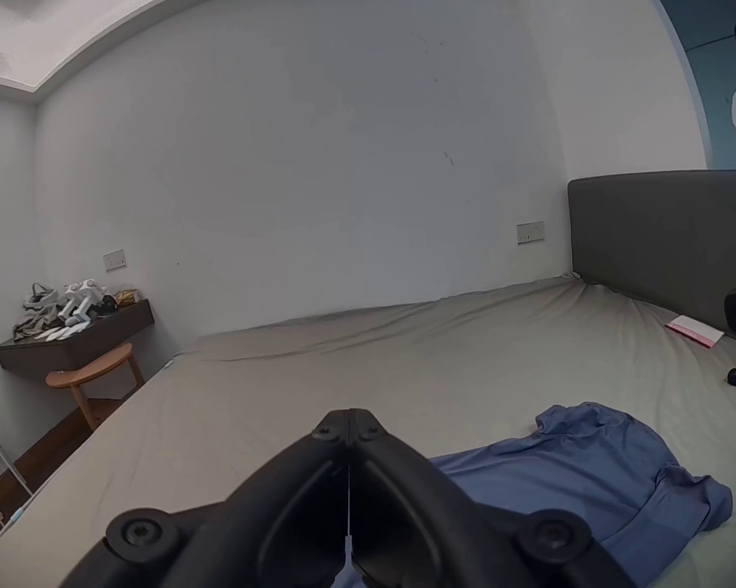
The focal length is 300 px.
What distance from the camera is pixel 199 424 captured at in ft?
2.150

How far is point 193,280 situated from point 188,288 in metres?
0.052

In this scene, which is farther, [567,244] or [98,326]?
[567,244]

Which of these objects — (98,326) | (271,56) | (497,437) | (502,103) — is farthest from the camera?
(502,103)

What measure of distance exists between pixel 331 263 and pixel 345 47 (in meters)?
1.050

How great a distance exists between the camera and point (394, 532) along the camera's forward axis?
68 millimetres

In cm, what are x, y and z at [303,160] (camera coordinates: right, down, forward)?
(-27.8, -59.0, 119.5)

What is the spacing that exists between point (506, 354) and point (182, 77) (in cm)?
185.4

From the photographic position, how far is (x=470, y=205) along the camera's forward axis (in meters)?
1.290

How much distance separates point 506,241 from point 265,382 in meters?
1.227

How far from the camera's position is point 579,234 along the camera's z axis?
1.237 meters

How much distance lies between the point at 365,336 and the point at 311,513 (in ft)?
3.384

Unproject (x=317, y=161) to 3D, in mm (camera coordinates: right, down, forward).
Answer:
(-218, -581, 1201)

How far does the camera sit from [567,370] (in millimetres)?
652

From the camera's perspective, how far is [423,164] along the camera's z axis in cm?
123.3

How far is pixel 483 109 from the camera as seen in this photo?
1176 millimetres

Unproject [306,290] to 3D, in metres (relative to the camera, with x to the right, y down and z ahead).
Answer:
(-0.281, -0.014, 1.340)

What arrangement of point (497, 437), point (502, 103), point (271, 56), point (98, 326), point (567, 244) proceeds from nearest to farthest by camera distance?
point (497, 437), point (98, 326), point (271, 56), point (502, 103), point (567, 244)

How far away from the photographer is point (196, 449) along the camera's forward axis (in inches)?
22.10

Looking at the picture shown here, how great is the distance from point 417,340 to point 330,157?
852mm

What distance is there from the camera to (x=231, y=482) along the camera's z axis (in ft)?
1.538

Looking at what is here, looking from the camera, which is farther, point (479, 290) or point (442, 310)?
point (479, 290)

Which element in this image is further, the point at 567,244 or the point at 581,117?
the point at 567,244
